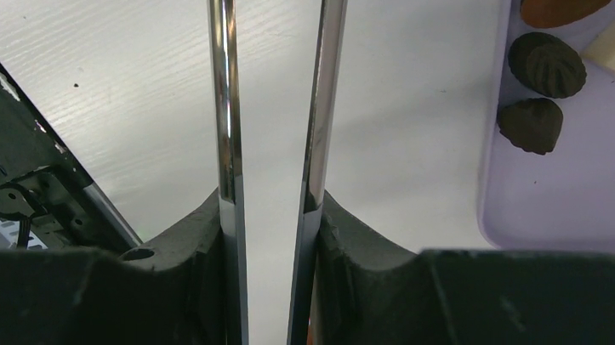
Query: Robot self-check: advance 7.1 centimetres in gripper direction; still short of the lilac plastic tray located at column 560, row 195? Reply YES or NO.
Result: NO
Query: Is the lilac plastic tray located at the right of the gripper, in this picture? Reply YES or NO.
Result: YES
